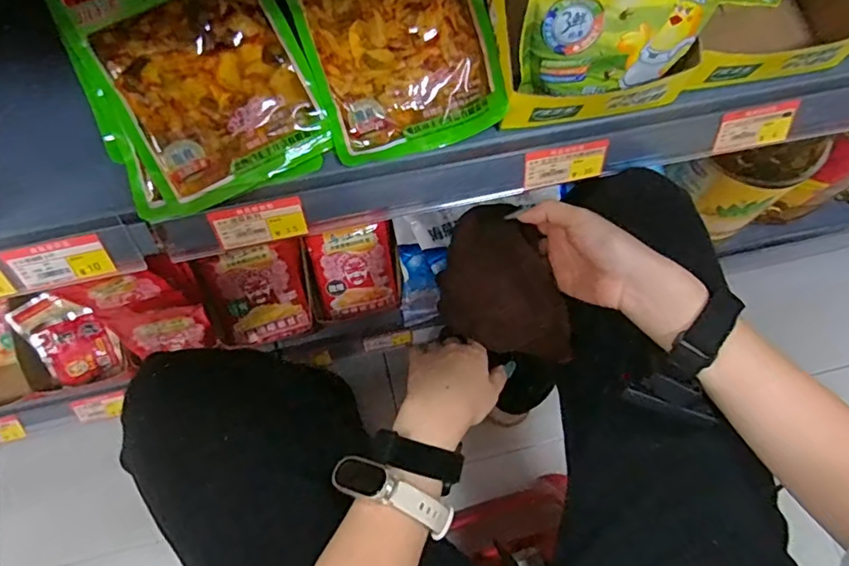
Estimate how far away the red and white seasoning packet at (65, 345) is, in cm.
68.8
